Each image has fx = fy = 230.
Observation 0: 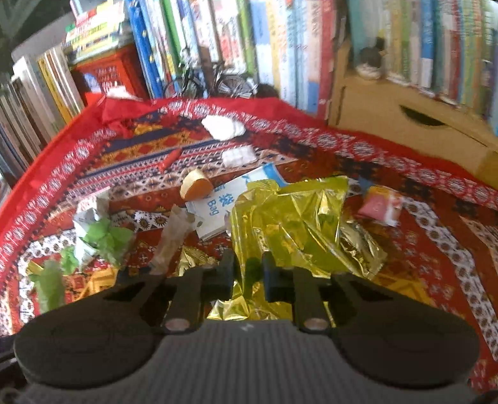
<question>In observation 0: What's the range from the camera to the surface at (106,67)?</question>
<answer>37.3 centimeters</answer>
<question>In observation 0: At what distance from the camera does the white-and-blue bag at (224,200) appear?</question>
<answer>27.2 centimeters</answer>
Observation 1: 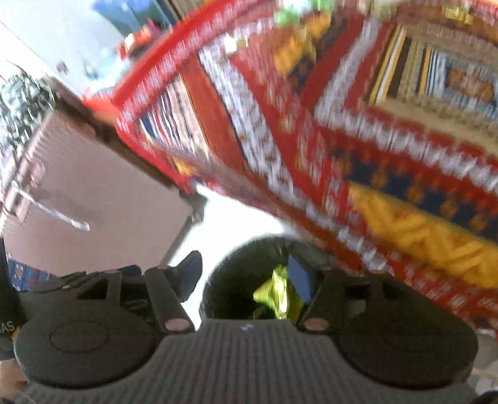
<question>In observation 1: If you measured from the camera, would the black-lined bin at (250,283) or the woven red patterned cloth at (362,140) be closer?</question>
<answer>The woven red patterned cloth</answer>
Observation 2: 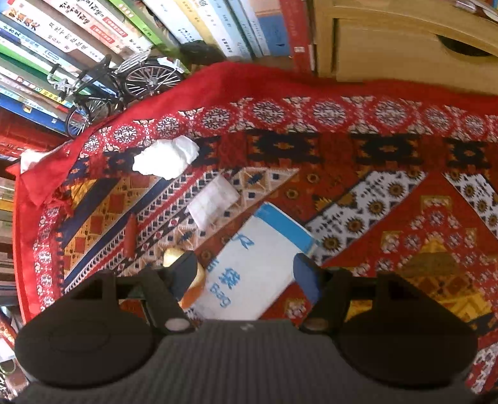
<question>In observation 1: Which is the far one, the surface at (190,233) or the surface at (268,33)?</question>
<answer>The surface at (190,233)</answer>
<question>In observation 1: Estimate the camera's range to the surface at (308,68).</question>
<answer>24.1 centimeters</answer>
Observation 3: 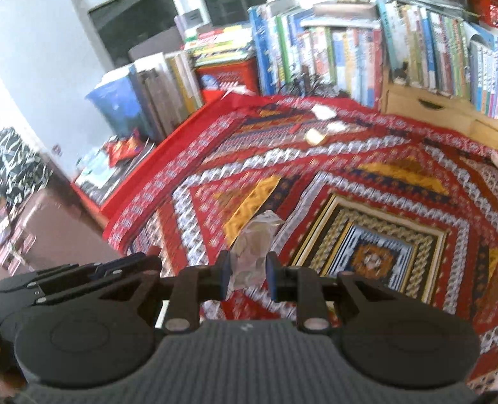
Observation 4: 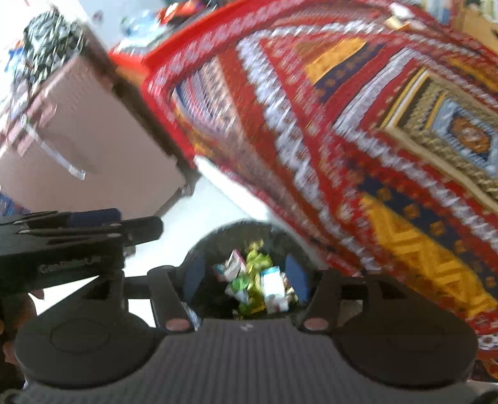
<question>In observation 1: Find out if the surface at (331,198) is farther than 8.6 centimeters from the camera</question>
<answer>Yes</answer>
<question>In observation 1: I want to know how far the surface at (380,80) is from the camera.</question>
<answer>19.6 centimeters</answer>
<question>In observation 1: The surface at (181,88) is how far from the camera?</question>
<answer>33.3 centimeters</answer>
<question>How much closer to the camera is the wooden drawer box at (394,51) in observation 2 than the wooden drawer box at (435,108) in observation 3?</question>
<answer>28.1 centimeters</answer>
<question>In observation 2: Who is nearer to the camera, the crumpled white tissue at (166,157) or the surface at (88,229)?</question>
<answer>The crumpled white tissue at (166,157)</answer>
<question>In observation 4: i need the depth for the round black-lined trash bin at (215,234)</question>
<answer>52.9 centimeters</answer>
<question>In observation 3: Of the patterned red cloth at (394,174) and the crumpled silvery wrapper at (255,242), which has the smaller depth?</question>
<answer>The crumpled silvery wrapper</answer>
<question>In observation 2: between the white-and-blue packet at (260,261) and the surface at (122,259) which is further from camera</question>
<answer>The surface at (122,259)</answer>
